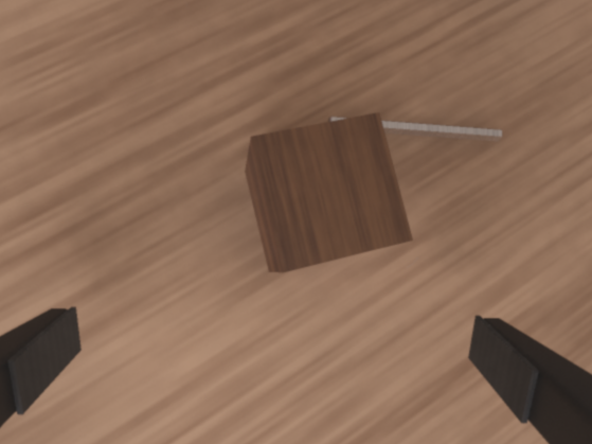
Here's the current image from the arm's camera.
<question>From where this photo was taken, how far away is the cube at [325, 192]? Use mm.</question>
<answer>105mm</answer>
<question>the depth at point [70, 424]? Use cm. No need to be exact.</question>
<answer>12cm</answer>
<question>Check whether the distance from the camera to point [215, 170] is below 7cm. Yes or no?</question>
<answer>No</answer>
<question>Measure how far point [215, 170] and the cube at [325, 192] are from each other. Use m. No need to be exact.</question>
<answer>0.05m</answer>
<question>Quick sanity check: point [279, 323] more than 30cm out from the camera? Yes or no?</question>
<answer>No</answer>
